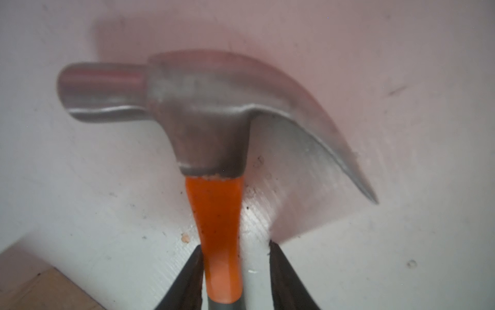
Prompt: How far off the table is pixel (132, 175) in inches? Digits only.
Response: 0.0

